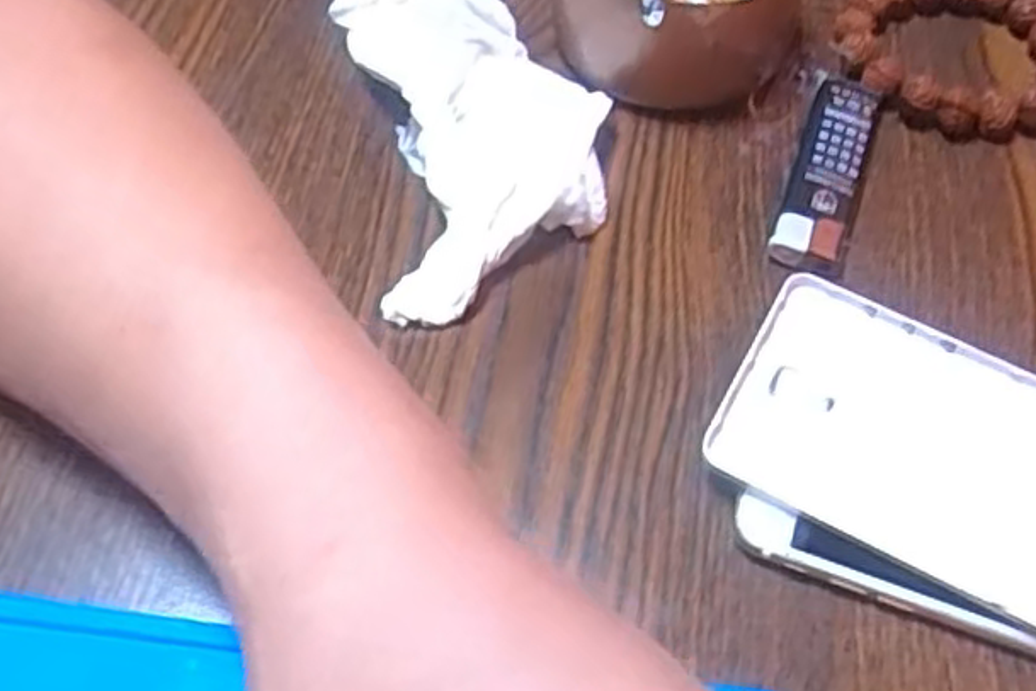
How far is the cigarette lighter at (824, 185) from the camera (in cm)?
36.4
